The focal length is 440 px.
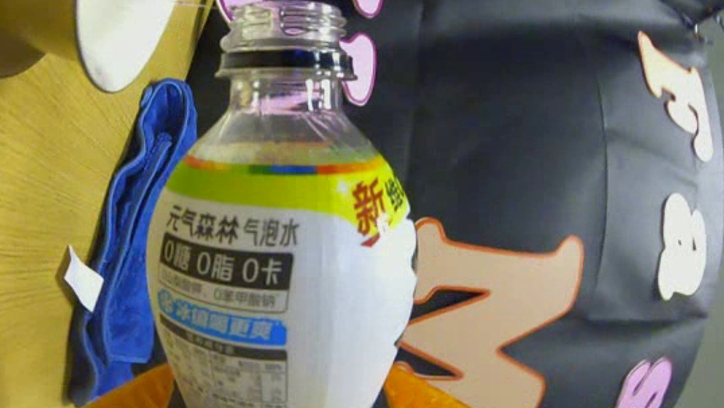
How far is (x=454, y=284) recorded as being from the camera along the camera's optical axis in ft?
1.963

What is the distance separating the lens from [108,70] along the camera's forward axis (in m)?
0.091

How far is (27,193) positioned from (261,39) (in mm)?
181

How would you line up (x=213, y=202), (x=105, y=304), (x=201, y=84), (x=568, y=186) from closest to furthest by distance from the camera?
(x=213, y=202)
(x=105, y=304)
(x=201, y=84)
(x=568, y=186)

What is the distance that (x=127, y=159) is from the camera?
0.340 metres

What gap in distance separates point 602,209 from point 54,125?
0.813 metres

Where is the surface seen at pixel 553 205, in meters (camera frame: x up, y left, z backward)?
(-0.008, -0.328, -0.684)

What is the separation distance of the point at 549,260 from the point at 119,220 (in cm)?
60.5

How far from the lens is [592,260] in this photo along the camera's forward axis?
2.261 ft

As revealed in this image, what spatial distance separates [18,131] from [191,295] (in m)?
0.163

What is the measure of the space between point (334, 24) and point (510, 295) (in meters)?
0.622

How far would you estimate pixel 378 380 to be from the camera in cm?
8.9

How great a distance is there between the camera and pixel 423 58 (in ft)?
2.107

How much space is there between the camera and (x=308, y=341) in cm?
7.0

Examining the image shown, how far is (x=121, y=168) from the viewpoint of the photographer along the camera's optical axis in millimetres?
318

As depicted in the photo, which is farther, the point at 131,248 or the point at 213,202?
the point at 131,248

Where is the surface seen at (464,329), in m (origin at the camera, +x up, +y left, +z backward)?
(-0.207, -0.155, -0.597)

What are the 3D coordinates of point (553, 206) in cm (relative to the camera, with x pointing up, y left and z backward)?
(-1.1, -32.8, -68.3)

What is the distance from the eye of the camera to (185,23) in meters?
0.462

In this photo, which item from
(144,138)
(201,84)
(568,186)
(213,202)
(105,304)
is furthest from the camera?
(568,186)

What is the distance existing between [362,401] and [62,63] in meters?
0.226

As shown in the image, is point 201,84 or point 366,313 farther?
point 201,84

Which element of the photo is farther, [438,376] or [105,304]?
[438,376]
